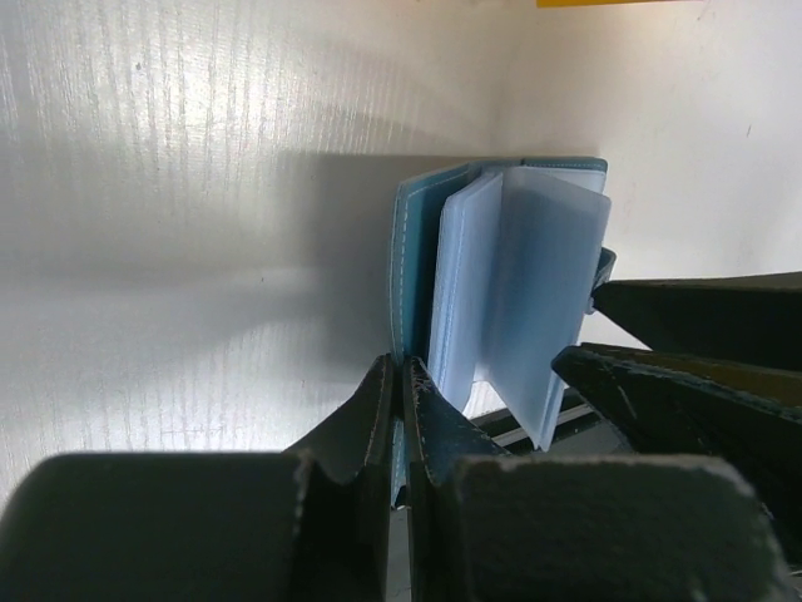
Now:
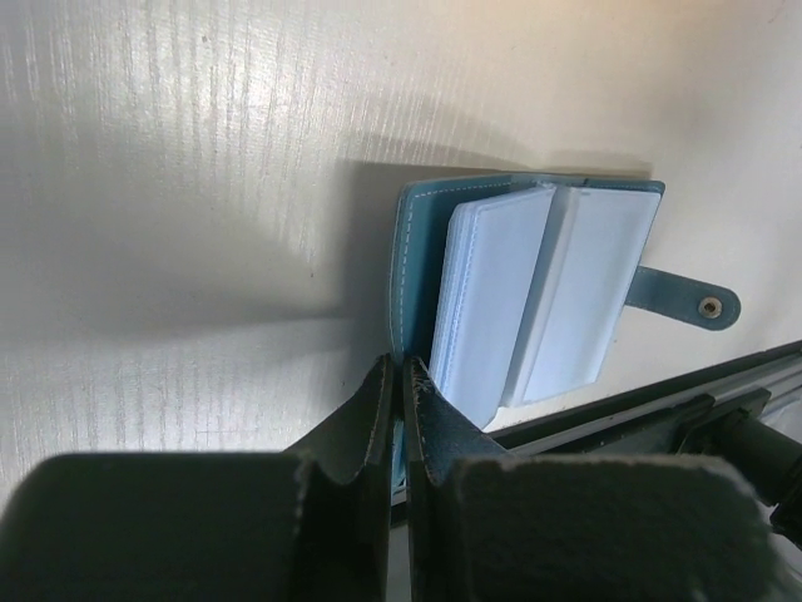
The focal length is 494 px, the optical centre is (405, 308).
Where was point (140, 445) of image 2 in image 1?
[107, 447]
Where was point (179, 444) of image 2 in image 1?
[146, 444]
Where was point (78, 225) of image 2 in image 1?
[30, 242]
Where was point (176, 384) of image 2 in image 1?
[137, 387]
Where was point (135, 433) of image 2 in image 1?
[101, 435]
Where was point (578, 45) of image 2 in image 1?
[508, 50]
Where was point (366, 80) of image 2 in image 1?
[299, 95]
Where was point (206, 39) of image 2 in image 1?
[140, 67]
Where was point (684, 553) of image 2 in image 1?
on the gripper
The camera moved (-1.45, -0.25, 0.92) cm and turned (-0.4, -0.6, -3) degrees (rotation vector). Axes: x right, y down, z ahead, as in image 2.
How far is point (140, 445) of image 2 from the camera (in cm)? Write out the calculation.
Match in image 1: (107, 447)
Lens distortion: small
Corrected for the turn = (107, 447) rotated by (0.4, 0.6, 3) degrees = (108, 427)
Shift in x = 108 − 140 = -32 px
Pixels from centre = 108 − 405 = -297 px
Depth = (focal length × move right − pixels from centre × move ahead) ÷ shift = (494 × (-1.45) − (-297) × 0.92) ÷ (-32) = (-716.3 − (-273.24)) ÷ (-32) = -443.06 ÷ (-32) = 13.8 cm
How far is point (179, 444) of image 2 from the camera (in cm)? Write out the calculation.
Match in image 1: (146, 444)
Lens distortion: small
Corrected for the turn = (146, 444) rotated by (0.4, 0.6, 3) degrees = (146, 426)
Shift in x = 146 − 179 = -33 px
Pixels from centre = 146 − 405 = -259 px
Depth = (focal length × move right − pixels from centre × move ahead) ÷ shift = (494 × (-1.45) − (-259) × 0.92) ÷ (-33) = (-716.3 − (-238.28)) ÷ (-33) = -478.02 ÷ (-33) = 14.5 cm
